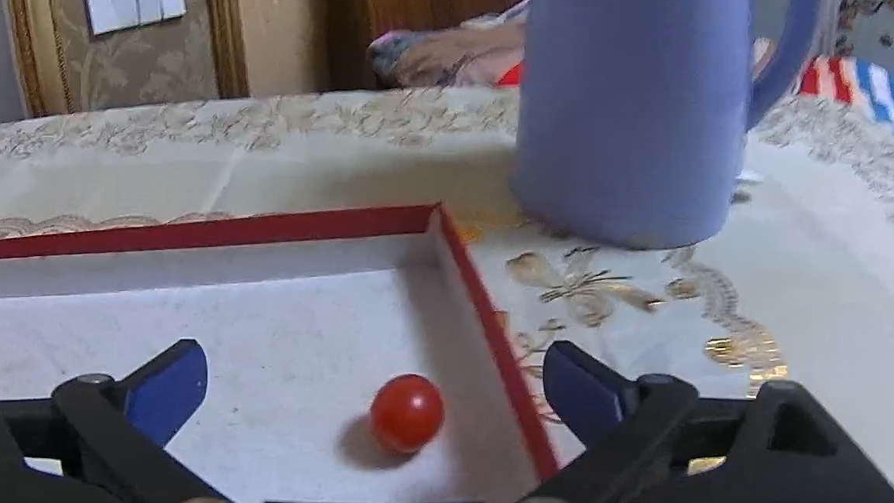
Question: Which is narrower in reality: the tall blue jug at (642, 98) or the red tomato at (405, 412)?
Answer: the red tomato

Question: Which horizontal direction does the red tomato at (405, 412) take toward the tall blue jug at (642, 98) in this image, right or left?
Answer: right

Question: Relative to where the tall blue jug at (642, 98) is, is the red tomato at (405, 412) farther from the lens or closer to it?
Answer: closer

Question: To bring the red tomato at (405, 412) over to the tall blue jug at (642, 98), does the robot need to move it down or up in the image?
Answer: up

